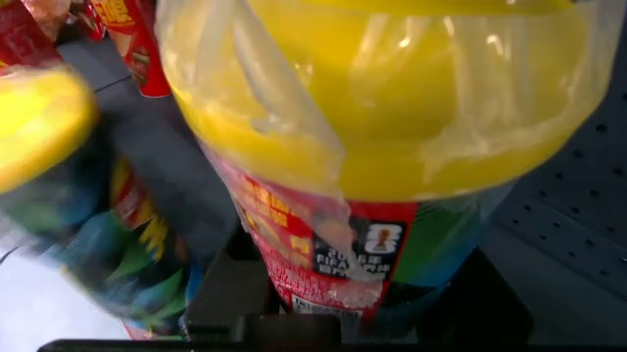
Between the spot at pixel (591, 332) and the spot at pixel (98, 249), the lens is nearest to the spot at pixel (98, 249).
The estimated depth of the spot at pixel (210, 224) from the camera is 0.322 m.
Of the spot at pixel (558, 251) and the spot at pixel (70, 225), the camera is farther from the spot at pixel (558, 251).
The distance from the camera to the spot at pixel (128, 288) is 0.175 m.
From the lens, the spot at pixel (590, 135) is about 0.217 m away.
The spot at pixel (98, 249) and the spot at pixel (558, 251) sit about 0.346 m from each other.
